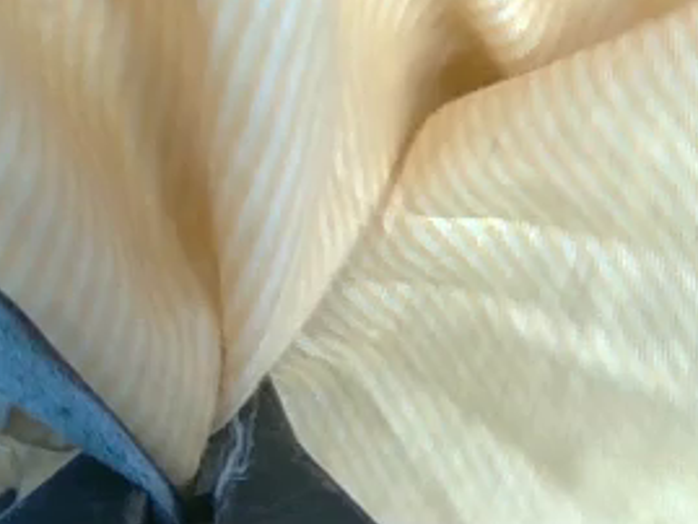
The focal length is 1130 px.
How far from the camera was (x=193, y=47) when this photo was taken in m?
0.138

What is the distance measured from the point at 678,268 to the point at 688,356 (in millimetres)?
16

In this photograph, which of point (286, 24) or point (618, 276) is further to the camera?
point (618, 276)

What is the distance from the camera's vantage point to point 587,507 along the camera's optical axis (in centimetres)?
19.6

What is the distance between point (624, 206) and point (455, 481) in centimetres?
5.2

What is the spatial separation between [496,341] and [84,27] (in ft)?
0.275

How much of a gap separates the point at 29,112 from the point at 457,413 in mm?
88

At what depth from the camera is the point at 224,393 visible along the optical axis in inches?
4.94

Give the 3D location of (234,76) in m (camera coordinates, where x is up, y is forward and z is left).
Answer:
(0.023, 0.138, 0.014)

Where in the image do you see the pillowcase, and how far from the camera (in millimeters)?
(616,265), 184 millimeters

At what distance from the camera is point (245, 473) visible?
3.90 inches

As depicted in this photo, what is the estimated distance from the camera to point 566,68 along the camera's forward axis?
175 mm

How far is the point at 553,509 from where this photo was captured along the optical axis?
0.193 m

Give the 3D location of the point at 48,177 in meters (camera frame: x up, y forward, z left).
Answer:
(0.010, 0.132, 0.036)

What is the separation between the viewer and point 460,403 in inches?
7.30

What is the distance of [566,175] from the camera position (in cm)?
17.8
